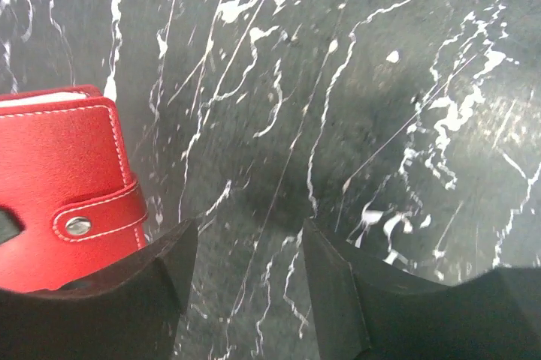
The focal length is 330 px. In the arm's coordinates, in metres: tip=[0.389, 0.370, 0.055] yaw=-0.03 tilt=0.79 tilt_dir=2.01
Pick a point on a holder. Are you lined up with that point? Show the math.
Holder: pixel (32, 165)
Where the gripper would land, going straight down: (274, 208)
Offset right in the image: about -0.071 m
Offset up in the image: about 0.030 m
Image right, in the arm's axes = (cos(yaw), sin(yaw)) = (cos(-0.03), sin(-0.03)) = (1.000, -0.030)
Image up, in the arm's axes = (-sin(yaw), cos(yaw)) = (0.030, 1.000)
Move = offset right * image right + offset up * image up = -0.071 * (1.000, -0.030) + 0.030 * (0.030, 1.000) = (-0.070, 0.032) m
Target = tip + move = (0.389, 0.370) + (-0.070, 0.032) = (0.319, 0.402) m
Distance to move = sqrt((-0.070)^2 + 0.032^2) = 0.077 m
Lined up (within 0.02 m)? 0.077 >= 0.02, so no
